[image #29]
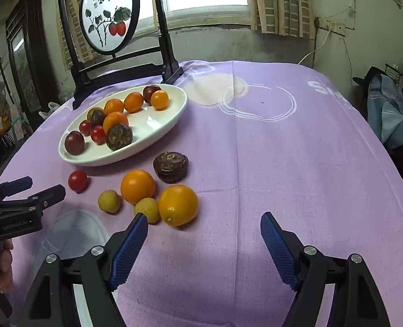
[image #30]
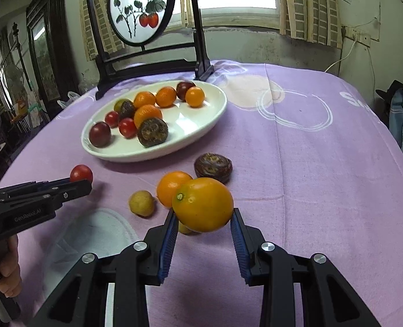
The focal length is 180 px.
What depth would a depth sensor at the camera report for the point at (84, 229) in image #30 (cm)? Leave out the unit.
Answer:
16.6
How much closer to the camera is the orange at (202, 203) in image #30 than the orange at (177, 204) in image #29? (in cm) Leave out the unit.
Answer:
4.4
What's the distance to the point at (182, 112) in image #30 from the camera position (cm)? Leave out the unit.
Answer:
31.0
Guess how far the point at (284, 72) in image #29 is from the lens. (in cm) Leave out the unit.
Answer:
40.3
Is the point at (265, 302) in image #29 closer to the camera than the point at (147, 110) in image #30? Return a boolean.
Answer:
True
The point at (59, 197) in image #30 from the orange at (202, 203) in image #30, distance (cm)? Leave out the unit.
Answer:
13.9
